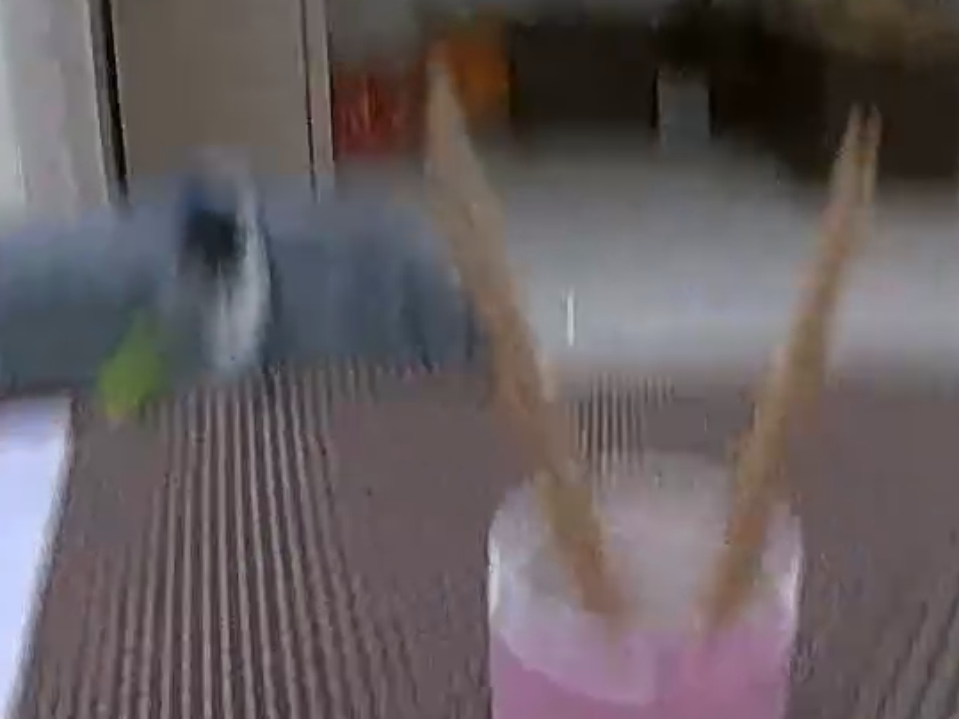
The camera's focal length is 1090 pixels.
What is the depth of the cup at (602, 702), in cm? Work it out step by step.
Physical span: about 7.3 cm
Opposite edges: (493, 702), (783, 702)
Span in pixels = 783 - 493 = 290 px
Distance = focal length * physical span / span in pixels = 1090 * 7.3 / 290 = 27.4 cm
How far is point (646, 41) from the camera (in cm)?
417.3
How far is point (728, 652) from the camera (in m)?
0.251
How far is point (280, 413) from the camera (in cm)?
60.4
